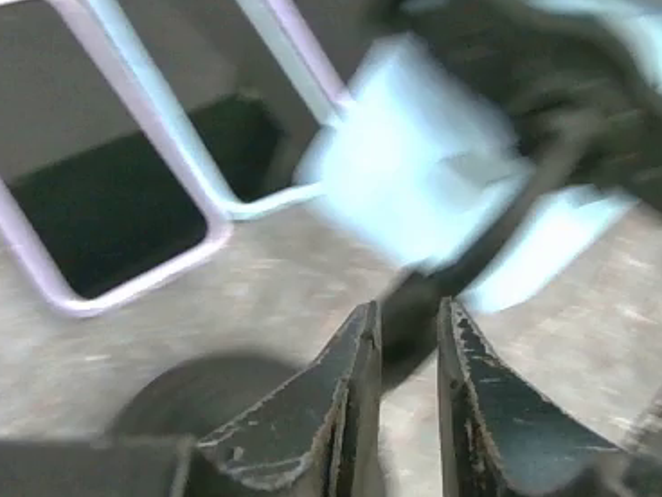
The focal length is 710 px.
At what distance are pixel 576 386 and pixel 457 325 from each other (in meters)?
0.263

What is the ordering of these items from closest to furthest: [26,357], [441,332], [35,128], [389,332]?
[441,332] < [389,332] < [26,357] < [35,128]

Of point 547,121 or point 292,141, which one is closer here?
point 547,121

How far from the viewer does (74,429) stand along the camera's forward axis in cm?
27.5

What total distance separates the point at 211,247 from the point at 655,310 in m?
0.262

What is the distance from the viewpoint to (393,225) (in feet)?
0.637

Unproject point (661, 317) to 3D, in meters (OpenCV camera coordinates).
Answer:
(0.196, 0.041, 0.400)

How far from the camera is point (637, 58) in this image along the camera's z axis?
0.140 metres

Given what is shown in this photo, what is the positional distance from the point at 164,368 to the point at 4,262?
75 millimetres

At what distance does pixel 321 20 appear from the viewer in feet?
1.302

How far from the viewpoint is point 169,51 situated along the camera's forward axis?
35.2cm

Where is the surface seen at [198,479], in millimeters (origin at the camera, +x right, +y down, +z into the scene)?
(-7, 12, 37)

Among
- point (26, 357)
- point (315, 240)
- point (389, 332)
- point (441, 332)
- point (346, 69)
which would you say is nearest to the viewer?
point (441, 332)

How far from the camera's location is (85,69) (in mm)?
331

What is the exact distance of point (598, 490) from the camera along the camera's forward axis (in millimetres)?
33

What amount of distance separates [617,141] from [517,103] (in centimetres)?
2.3

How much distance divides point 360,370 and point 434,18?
81 mm

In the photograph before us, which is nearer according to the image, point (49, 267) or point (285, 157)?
point (49, 267)

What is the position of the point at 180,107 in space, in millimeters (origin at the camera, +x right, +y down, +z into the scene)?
(-70, -67, 340)

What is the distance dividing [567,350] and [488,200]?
8.69 inches

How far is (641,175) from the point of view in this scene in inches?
5.89

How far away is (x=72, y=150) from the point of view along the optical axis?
31.3 cm

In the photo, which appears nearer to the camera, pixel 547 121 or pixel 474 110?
pixel 547 121
